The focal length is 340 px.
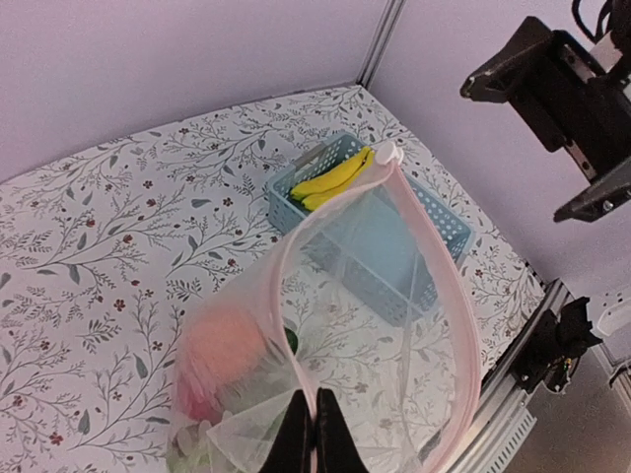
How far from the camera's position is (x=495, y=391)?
45.9 centimetres

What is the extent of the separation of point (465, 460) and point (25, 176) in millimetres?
877

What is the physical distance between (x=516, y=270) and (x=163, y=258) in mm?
670

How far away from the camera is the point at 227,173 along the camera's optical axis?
0.566m

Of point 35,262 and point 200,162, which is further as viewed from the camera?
point 200,162

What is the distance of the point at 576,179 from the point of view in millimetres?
538

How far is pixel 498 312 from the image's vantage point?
54.8cm

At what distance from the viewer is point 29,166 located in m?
0.458

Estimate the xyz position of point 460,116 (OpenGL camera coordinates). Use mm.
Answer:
(350, 272, -710)

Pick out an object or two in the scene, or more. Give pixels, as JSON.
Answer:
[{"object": "pinkish zipper strip", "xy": [465, 325]}]

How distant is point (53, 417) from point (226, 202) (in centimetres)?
41.6

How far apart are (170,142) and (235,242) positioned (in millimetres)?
249

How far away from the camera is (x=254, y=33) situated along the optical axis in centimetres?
57.1

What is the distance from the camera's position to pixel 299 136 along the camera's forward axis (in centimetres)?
66.4

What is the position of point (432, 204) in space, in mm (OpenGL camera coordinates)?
(205, 47, -550)

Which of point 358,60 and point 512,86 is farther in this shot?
point 358,60

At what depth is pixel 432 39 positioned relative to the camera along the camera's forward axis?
674mm

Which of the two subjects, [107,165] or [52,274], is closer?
[52,274]
